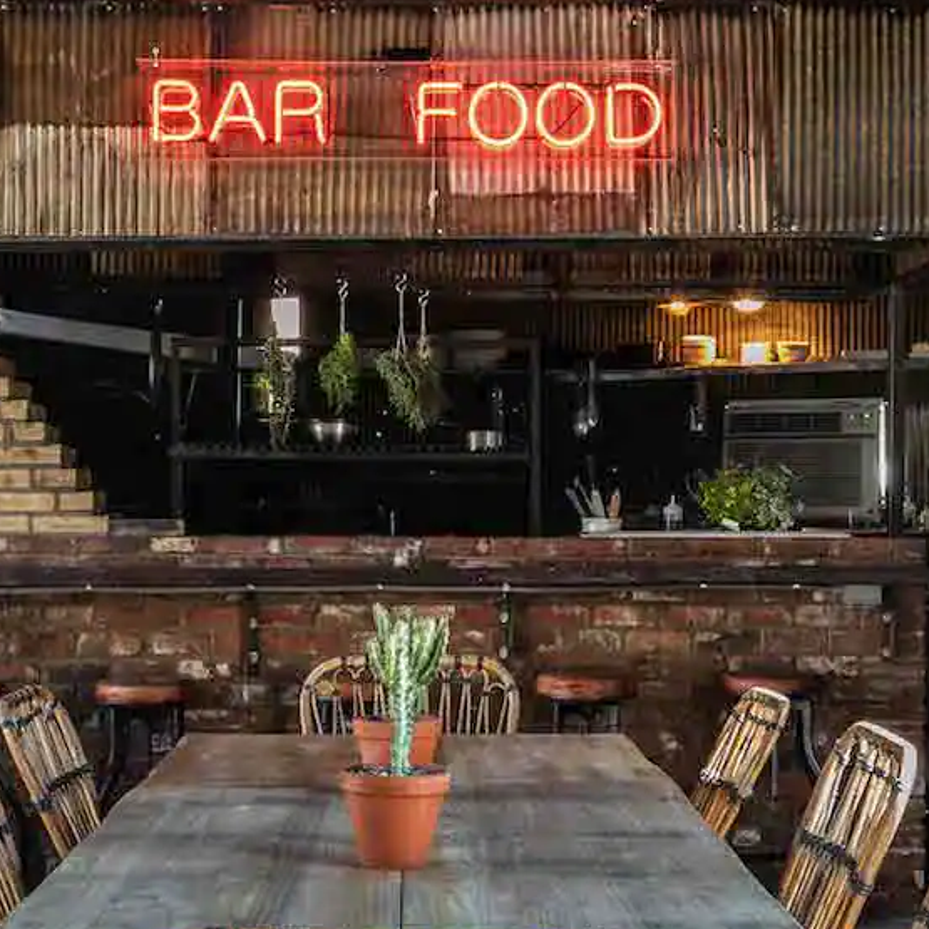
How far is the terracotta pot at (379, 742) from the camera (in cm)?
354.1
